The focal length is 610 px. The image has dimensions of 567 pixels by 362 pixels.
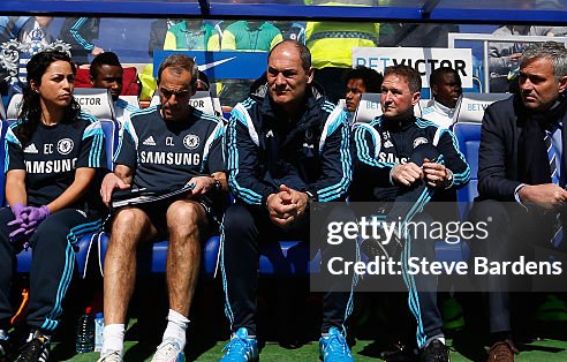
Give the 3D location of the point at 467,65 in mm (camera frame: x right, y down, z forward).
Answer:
(1625, -1059, 5731)

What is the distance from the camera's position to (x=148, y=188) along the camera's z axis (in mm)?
2916

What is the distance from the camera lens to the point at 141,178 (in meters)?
2.96

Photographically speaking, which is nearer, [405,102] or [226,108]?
[405,102]

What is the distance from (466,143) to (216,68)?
266 cm

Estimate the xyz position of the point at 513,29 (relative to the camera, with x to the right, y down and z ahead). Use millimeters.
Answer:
(2077, -1409, 5870)

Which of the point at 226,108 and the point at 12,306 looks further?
the point at 226,108

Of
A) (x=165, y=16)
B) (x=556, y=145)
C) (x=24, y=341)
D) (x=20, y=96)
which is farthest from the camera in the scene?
(x=165, y=16)

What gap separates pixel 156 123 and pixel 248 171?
536 millimetres

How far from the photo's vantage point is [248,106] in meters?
2.92

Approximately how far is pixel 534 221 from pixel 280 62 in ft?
4.30

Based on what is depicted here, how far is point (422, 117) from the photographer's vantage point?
3.16 m

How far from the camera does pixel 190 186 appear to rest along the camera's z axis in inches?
107

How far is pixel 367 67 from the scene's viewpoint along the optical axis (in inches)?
207

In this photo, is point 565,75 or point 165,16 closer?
point 565,75

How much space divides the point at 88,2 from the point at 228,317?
3279 millimetres

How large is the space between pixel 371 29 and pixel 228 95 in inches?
56.9

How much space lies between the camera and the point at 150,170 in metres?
2.96

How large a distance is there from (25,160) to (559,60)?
8.70ft

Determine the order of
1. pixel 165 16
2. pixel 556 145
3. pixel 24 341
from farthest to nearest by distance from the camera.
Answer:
1. pixel 165 16
2. pixel 556 145
3. pixel 24 341

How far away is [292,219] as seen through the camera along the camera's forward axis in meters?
2.72

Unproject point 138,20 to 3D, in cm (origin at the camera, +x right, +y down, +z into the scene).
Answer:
(-130, -145, 529)

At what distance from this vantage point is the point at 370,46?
5.70 meters
